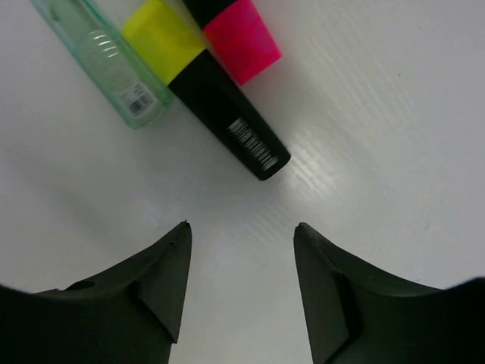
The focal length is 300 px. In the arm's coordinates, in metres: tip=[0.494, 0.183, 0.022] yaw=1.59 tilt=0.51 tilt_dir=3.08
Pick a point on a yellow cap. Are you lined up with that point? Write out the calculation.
Yellow cap: at (155, 32)
Going straight down, the gripper lands at: (239, 199)
Error right in the picture ≈ -0.038 m
Error up in the picture ≈ 0.092 m
Picture right, in the arm's axes = (cos(yaw), sin(yaw)) = (cos(1.59), sin(1.59)) = (-0.019, 1.000)
Picture up, in the arm's axes = (-sin(yaw), cos(yaw)) = (-1.000, -0.019)
Move = error right * picture right + error up * picture up = -0.038 * (-0.019, 1.000) + 0.092 * (-1.000, -0.019) = (-0.091, -0.040) m
Goal = tip + move = (0.494, 0.183) + (-0.091, -0.040) = (0.403, 0.143) m
Length of the move = sqrt((-0.091)^2 + (-0.040)^2) = 0.099 m
Lined up (within 0.02 m)? 0.099 >= 0.02, so no
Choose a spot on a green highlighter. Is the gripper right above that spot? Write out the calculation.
Green highlighter: at (133, 90)
Going straight down, the gripper lands at: (239, 199)
Error right in the picture ≈ -0.053 m
Error up in the picture ≈ 0.065 m
Picture right, in the arm's axes = (cos(yaw), sin(yaw)) = (cos(1.59), sin(1.59)) = (-0.019, 1.000)
Picture up, in the arm's axes = (-sin(yaw), cos(yaw)) = (-1.000, -0.019)
Move = error right * picture right + error up * picture up = -0.053 * (-0.019, 1.000) + 0.065 * (-1.000, -0.019) = (-0.064, -0.054) m
Goal = tip + move = (0.494, 0.183) + (-0.064, -0.054) = (0.430, 0.129) m
Length of the move = sqrt((-0.064)^2 + (-0.054)^2) = 0.084 m
Lined up (within 0.02 m)? 0.084 >= 0.02, so no
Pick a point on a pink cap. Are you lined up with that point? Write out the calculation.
Pink cap: at (239, 37)
Going straight down, the gripper lands at: (239, 199)
Error right in the picture ≈ 0.001 m
Error up in the picture ≈ 0.089 m
Picture right, in the arm's axes = (cos(yaw), sin(yaw)) = (cos(1.59), sin(1.59)) = (-0.019, 1.000)
Picture up, in the arm's axes = (-sin(yaw), cos(yaw)) = (-1.000, -0.019)
Move = error right * picture right + error up * picture up = 0.001 * (-0.019, 1.000) + 0.089 * (-1.000, -0.019) = (-0.089, -0.001) m
Goal = tip + move = (0.494, 0.183) + (-0.089, -0.001) = (0.405, 0.182) m
Length of the move = sqrt((-0.089)^2 + (-0.001)^2) = 0.089 m
Lined up (within 0.02 m)? 0.089 >= 0.02, so no
